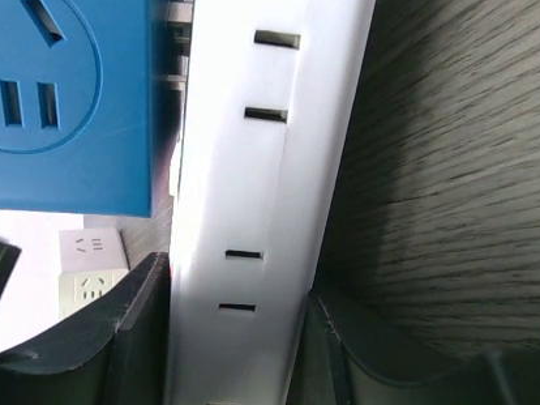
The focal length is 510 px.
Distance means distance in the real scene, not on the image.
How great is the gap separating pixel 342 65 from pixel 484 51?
2.3 centimetres

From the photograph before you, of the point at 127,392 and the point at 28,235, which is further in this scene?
the point at 28,235

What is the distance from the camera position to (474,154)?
0.088m

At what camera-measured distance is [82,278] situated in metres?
0.424

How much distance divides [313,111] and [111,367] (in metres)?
0.055

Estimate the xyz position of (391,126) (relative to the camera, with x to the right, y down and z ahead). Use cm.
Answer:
(2.5, -1.6, 10.7)

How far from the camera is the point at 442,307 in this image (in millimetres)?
97

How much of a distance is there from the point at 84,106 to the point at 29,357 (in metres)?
0.042

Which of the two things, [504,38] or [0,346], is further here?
[0,346]

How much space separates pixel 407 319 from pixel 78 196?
7.0 centimetres

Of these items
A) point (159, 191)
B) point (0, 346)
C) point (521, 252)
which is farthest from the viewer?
point (0, 346)

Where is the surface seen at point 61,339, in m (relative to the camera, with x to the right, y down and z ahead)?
(-0.034, 0.022, 0.081)

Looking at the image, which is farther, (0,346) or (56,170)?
(0,346)

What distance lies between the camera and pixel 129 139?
0.297ft

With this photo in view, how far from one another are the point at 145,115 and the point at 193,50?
0.014m

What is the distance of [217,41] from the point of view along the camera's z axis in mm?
87

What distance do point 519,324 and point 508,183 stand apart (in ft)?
0.073

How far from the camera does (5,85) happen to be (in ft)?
0.282

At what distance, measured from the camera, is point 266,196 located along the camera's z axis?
98mm

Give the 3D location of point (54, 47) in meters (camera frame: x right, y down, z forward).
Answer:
(-0.036, -0.026, 0.083)

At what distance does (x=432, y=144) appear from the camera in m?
0.097

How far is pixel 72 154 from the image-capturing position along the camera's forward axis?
0.091m

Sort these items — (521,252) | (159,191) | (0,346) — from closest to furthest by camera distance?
(521,252)
(159,191)
(0,346)
